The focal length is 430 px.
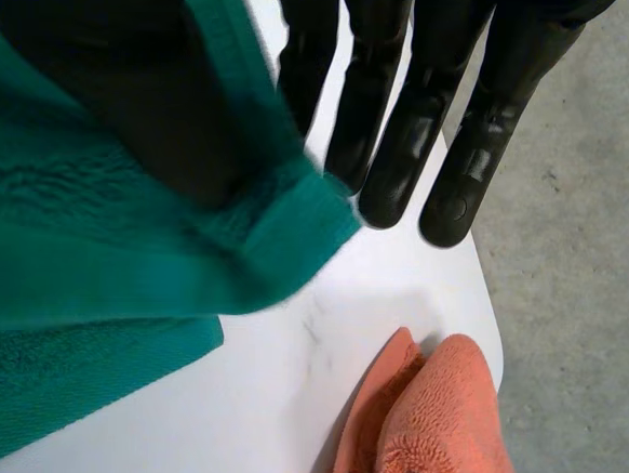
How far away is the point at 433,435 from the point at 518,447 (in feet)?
1.752

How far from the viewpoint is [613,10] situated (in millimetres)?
434

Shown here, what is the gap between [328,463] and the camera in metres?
0.234

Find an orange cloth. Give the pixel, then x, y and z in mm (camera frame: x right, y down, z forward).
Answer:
(436, 438), at (59, 98, 204)

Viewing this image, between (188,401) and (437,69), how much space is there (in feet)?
0.503

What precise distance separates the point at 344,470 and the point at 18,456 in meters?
0.144

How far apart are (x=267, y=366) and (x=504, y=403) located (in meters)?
0.536

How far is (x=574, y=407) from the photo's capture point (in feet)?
1.861

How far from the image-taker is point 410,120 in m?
0.125

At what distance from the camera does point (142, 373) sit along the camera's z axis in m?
0.156

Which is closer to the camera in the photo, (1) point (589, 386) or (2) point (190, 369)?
(2) point (190, 369)

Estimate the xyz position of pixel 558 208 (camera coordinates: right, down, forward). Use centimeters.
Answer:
(29.3, -3.4, 51.1)

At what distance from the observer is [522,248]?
54.5cm

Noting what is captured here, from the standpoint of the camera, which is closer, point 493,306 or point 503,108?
point 503,108

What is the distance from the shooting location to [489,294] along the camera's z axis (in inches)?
23.01

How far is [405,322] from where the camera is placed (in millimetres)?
348

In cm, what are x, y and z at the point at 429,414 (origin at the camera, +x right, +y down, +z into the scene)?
(6.1, 9.4, 22.5)

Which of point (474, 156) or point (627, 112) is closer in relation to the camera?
point (474, 156)
